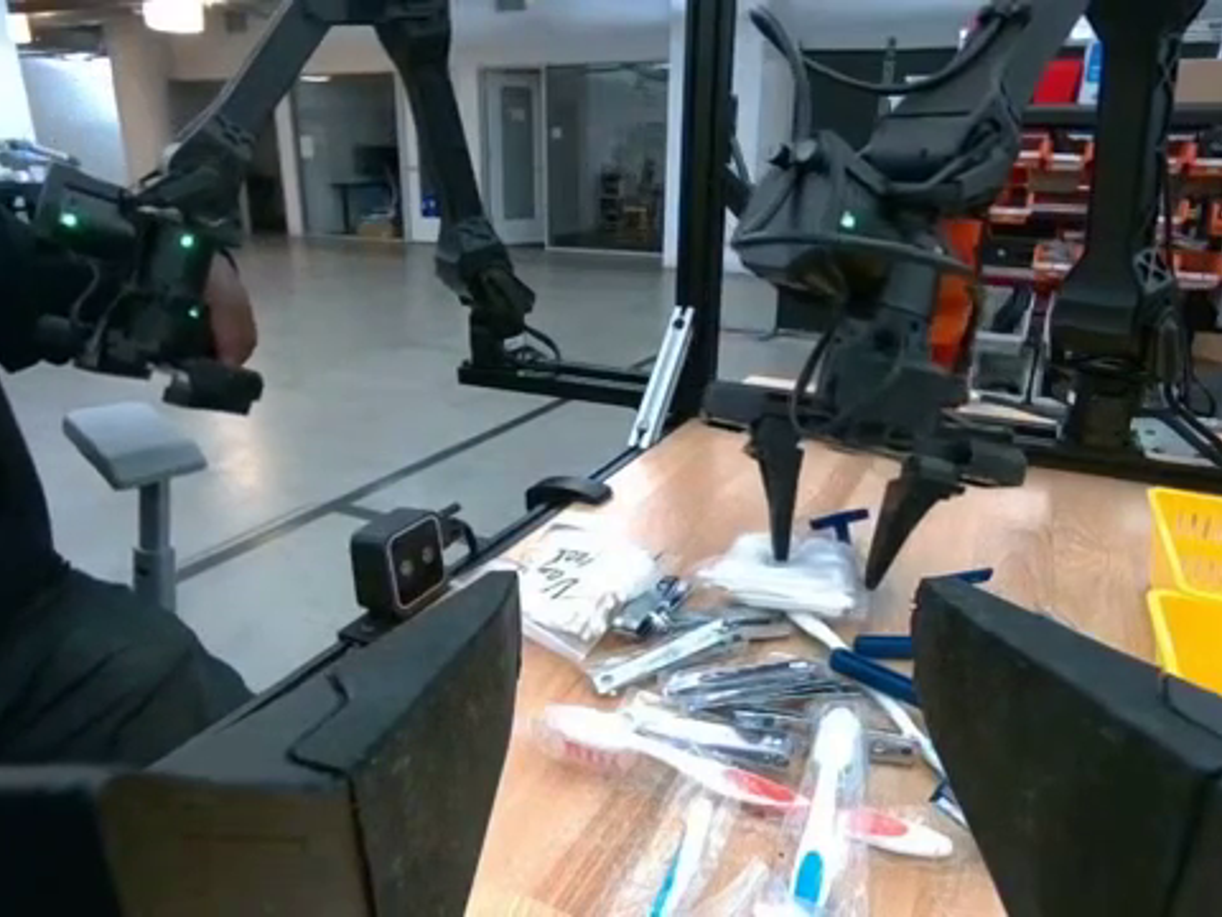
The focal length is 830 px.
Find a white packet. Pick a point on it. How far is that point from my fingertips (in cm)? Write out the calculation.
Where the fingertips would meet: pixel (710, 604), depth ≈ 10.9 cm
White packet: pixel (793, 584), depth ≈ 46.5 cm
Ahead = object depth - fingertip depth = 46.5 - 10.9 = 35.6 cm
Right of the fingertips ≈ 8.1 cm
Down from the fingertips ≈ 5.0 cm
Distance = √(ahead² + right² + down²) = √(35.6² + 8.1² + 5.0²) = 36.9 cm
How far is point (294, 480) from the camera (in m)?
2.708
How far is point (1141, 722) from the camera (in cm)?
6.5
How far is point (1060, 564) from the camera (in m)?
0.531
